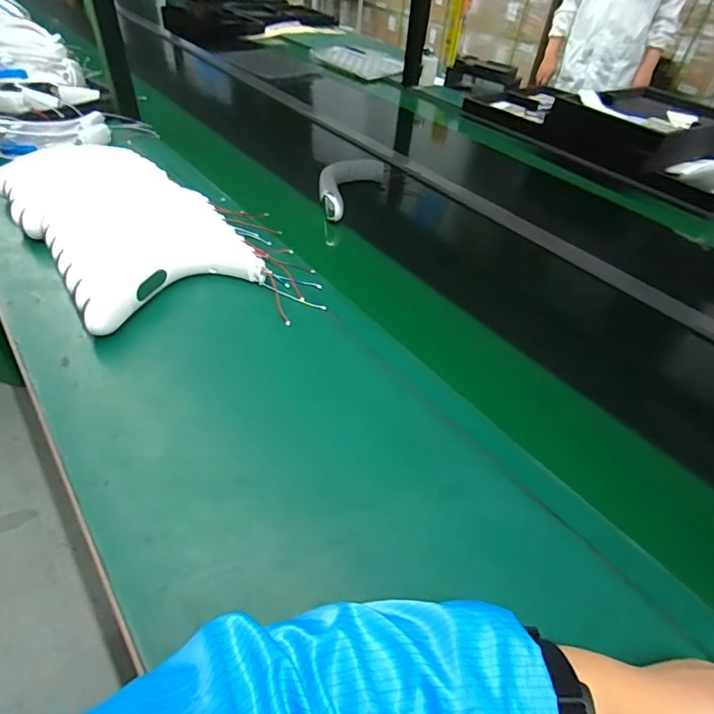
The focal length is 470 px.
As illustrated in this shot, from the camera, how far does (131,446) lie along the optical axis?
1.567 feet

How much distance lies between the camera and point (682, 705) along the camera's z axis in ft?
0.94

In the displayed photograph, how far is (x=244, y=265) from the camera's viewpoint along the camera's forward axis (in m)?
0.68

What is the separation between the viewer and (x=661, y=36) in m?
2.02

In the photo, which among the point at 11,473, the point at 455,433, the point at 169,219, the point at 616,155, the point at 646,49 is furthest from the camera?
the point at 646,49

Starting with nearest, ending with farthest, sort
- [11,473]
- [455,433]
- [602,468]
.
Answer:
[455,433] < [602,468] < [11,473]

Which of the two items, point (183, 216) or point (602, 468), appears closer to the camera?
point (602, 468)

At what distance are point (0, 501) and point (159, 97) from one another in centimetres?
108.0

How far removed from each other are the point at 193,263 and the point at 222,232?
7.4 cm

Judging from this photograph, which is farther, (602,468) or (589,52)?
(589,52)

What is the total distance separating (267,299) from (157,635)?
41.7 cm

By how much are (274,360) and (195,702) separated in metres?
0.38

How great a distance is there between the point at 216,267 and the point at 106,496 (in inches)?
13.97

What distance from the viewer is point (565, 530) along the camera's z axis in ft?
1.44

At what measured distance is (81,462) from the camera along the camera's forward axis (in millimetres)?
458

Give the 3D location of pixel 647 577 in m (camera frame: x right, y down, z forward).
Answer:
(0.258, 0.196, 0.413)

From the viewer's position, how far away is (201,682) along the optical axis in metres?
0.24

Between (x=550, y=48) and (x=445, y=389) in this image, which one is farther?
(x=550, y=48)

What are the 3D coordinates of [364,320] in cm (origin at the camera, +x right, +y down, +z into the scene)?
(1.1, -4.9, 63.9)

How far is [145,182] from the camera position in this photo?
80.2 centimetres

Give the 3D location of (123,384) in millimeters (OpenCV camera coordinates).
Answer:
(-263, 31, 538)

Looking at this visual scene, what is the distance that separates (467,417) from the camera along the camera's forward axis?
524 millimetres

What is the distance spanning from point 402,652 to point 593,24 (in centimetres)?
263.8
